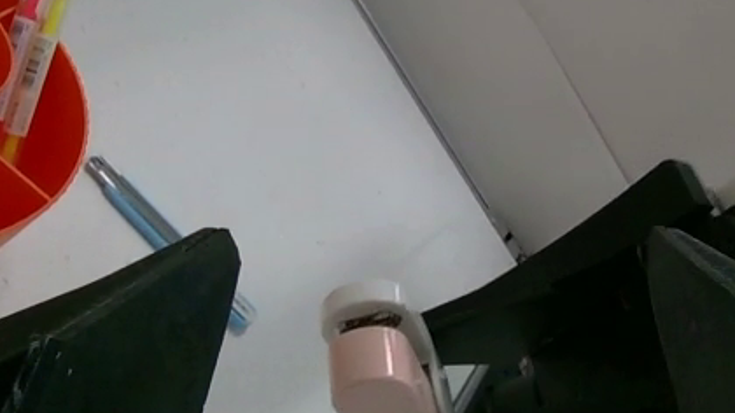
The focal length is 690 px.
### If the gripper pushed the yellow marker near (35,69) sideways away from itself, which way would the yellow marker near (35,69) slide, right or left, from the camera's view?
Left.

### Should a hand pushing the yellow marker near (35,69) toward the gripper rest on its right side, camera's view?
No.

